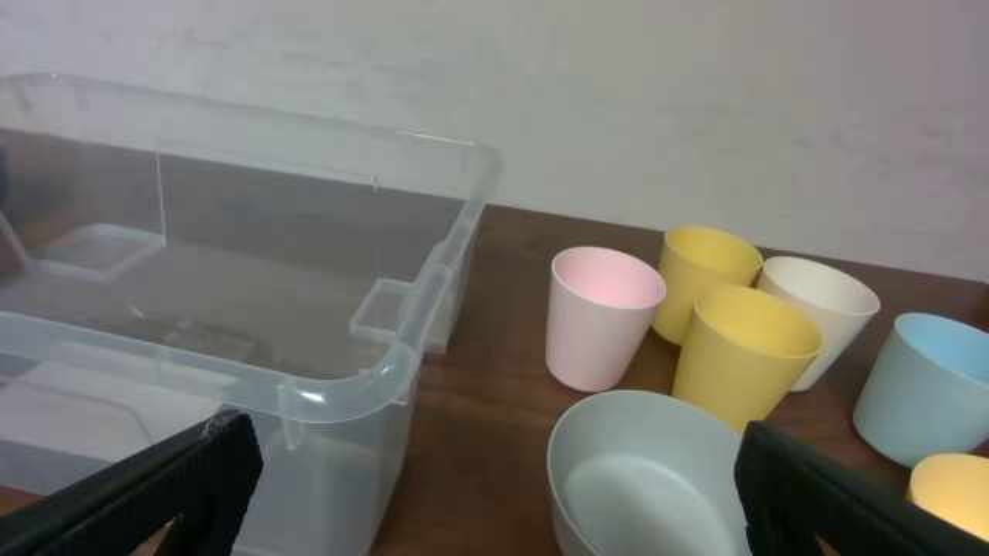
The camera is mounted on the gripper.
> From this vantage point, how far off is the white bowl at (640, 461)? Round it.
12 in
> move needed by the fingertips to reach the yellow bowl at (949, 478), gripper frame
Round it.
right 10 in / down 6 in / forward 5 in
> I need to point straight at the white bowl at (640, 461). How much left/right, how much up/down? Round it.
right 4 in / down 6 in
